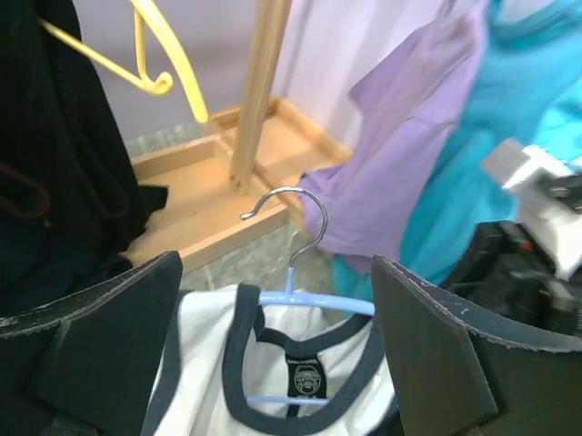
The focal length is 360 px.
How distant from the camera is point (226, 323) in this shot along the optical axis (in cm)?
25.4

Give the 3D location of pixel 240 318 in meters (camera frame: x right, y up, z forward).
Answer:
(-0.035, -0.070, 0.253)

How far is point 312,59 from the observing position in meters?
0.81

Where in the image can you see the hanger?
(318,303)

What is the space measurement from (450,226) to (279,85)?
25.52 inches

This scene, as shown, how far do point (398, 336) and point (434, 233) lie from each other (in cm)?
35.3

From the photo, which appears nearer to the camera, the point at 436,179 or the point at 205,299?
the point at 205,299

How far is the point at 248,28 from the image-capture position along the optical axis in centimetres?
77.8

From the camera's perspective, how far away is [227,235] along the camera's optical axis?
0.59 metres

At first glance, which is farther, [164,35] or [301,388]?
[301,388]

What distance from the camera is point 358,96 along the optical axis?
2.455ft

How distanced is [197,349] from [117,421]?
0.16 meters

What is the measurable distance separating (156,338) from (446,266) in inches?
15.95

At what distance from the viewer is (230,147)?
29.08 inches

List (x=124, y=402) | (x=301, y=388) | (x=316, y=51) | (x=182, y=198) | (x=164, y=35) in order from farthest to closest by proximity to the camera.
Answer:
(x=316, y=51), (x=182, y=198), (x=301, y=388), (x=164, y=35), (x=124, y=402)

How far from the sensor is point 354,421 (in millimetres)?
289

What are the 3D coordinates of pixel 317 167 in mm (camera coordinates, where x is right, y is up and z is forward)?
(66, 125, 842)

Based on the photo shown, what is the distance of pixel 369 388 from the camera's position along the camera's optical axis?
11.13 inches
